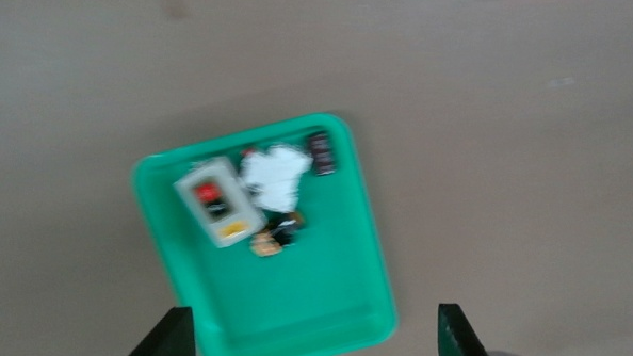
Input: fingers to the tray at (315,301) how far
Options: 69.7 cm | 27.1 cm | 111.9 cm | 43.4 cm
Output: 43.4 cm
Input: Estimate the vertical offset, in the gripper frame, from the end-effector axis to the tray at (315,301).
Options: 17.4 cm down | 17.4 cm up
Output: 17.4 cm down
